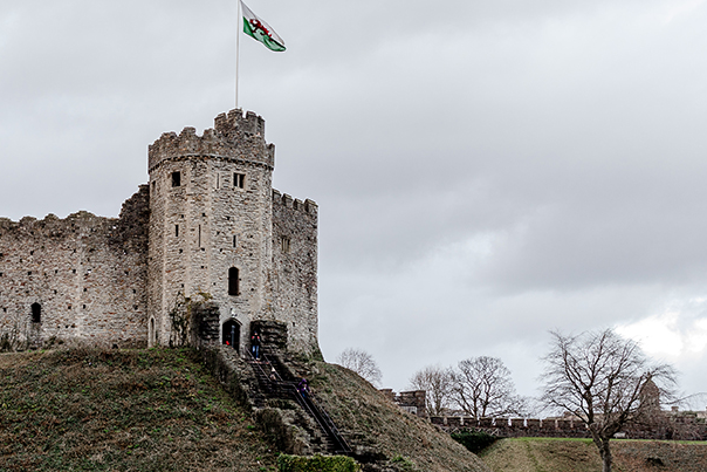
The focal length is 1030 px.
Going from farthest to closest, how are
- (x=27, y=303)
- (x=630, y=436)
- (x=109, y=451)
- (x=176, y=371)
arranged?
(x=630, y=436), (x=27, y=303), (x=176, y=371), (x=109, y=451)

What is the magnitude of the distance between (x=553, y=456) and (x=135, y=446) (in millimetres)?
30713

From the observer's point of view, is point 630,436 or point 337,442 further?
point 630,436

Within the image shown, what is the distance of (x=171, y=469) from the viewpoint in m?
27.3

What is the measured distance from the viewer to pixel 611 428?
51.1 metres

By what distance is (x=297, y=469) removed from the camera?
82.5ft

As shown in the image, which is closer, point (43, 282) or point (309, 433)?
point (309, 433)

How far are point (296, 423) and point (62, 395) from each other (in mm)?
8221

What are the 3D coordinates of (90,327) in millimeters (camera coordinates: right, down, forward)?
(-10517, 3652, 40988)

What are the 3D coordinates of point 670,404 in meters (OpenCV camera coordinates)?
(18.11, 9.67, 59.52)

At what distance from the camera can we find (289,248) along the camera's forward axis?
4314cm

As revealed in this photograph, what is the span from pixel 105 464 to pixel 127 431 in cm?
200

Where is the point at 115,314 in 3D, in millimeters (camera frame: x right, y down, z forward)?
(-9519, 3133, 40977)

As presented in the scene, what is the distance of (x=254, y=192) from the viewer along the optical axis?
40.0 meters

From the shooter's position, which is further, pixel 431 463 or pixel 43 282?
pixel 43 282

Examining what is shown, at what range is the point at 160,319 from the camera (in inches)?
1546

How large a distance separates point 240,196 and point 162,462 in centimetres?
1433

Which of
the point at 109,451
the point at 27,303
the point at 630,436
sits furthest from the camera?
the point at 630,436

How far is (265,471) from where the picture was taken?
27.1 metres

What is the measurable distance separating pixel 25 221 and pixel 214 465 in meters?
19.3

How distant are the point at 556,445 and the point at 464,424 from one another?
6.16 metres

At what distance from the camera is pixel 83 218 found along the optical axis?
42.0m

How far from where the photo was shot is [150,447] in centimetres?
2854
